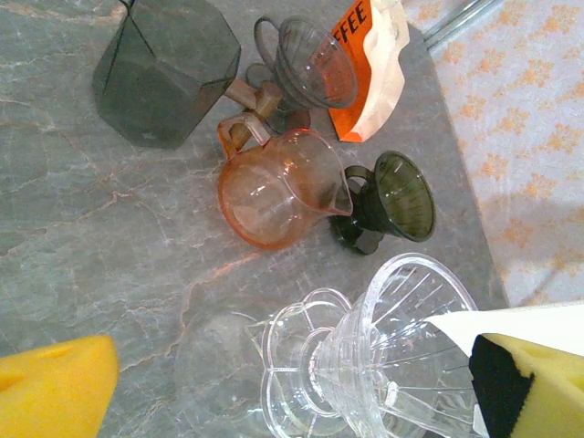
**Question:** If you packed items into a bag while scanning the picture left to right, would the orange pitcher at column 274, row 187 go in after the dark tumbler at column 164, row 73?
**Answer:** yes

**Question:** If a depth cutoff kept only the closer of the dark tumbler at column 164, row 73 and the orange pitcher at column 274, row 187, would the dark tumbler at column 164, row 73 be kept?
**Answer:** yes

**Question:** To drag the dark tumbler at column 164, row 73 toward the middle of the image, which side of it do you hold, left or right?
**Answer:** right

